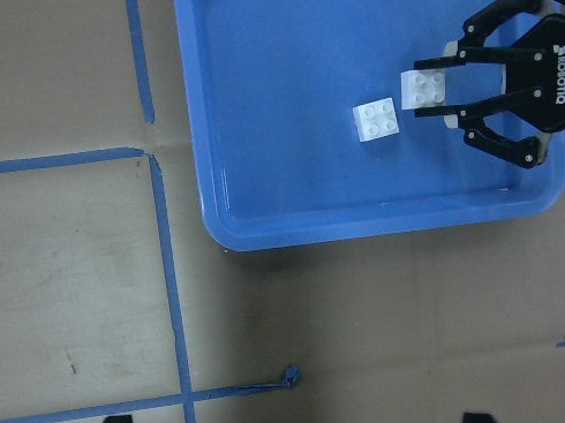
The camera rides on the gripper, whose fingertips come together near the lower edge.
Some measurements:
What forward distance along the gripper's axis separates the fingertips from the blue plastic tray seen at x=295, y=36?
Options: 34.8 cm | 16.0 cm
34.8 cm
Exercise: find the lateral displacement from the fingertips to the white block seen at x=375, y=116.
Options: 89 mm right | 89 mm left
89 mm right
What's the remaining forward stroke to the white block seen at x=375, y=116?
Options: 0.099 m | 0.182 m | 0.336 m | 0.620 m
0.336 m
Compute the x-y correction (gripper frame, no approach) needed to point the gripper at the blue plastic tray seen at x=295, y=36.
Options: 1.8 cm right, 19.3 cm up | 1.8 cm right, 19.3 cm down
1.8 cm right, 19.3 cm up
